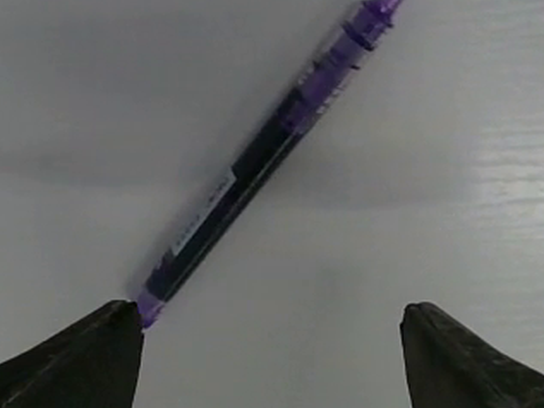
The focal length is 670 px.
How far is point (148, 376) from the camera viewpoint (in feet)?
0.702

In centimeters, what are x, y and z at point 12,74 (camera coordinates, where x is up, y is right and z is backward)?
(3.3, -6.6, -17.6)

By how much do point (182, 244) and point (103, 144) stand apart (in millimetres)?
34

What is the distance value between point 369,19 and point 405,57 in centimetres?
1.3

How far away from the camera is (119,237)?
0.192 m

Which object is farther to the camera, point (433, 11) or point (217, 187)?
point (217, 187)

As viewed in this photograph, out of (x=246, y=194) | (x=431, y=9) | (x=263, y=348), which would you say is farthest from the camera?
(x=263, y=348)

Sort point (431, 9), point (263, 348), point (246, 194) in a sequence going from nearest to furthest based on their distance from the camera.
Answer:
1. point (431, 9)
2. point (246, 194)
3. point (263, 348)

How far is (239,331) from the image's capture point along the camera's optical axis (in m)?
0.201

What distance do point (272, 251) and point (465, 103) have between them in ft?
0.212

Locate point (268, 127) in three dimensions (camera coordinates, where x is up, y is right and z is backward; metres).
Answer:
(0.019, -0.001, -0.170)

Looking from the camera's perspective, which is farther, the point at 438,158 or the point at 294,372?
the point at 294,372

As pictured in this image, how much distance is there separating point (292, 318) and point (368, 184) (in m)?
0.048

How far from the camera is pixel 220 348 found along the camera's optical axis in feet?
0.671

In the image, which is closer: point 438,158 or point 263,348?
point 438,158

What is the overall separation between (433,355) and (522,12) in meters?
0.080

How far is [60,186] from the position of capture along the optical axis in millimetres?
188

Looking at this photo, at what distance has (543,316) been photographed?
182mm

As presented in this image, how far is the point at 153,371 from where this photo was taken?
0.213 m

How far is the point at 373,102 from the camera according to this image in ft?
0.537

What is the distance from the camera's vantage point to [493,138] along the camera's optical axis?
0.163 m

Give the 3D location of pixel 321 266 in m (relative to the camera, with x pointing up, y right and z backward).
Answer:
(-0.018, 0.014, -0.186)

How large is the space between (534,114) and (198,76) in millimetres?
82
